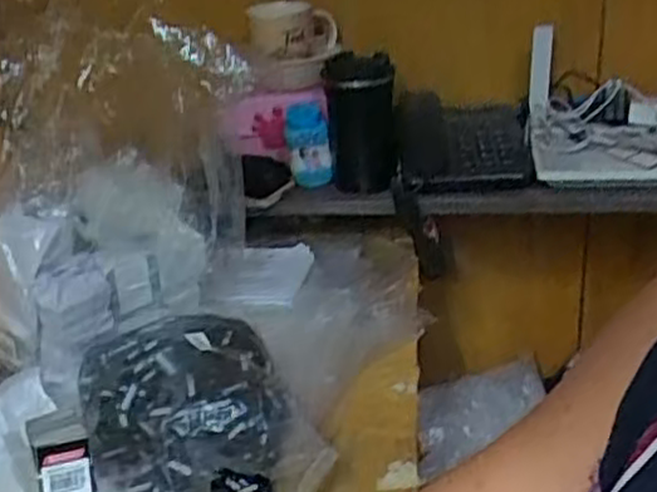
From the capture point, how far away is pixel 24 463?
608 millimetres

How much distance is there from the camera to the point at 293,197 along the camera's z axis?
0.983 metres

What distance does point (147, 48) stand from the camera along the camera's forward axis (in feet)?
2.388

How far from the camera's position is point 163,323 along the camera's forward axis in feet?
2.408

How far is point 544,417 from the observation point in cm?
29.5

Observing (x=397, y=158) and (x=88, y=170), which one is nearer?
(x=88, y=170)

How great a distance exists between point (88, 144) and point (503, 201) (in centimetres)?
48.6

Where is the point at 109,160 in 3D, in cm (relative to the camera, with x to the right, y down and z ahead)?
(-19.0, -7.5, 70.8)

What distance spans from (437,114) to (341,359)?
415mm

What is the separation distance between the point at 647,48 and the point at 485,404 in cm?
50.5

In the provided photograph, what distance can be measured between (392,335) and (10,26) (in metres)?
0.472

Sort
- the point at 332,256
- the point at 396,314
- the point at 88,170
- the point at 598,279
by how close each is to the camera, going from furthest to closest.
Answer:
the point at 598,279 → the point at 332,256 → the point at 396,314 → the point at 88,170

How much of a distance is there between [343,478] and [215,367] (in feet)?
0.475

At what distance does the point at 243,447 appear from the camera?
627 mm

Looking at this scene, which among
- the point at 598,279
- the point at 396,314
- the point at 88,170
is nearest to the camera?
the point at 88,170

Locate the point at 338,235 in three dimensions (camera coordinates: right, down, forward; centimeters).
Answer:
(1.2, -1.3, 96.4)

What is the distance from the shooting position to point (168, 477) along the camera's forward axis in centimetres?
61.4

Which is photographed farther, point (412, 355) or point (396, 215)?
point (396, 215)

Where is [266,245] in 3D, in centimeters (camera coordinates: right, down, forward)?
(-7.1, -0.1, 94.5)

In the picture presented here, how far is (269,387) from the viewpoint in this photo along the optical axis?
2.275ft

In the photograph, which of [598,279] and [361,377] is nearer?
[361,377]

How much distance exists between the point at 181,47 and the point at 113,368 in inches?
10.98

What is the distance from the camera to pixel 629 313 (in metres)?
0.288
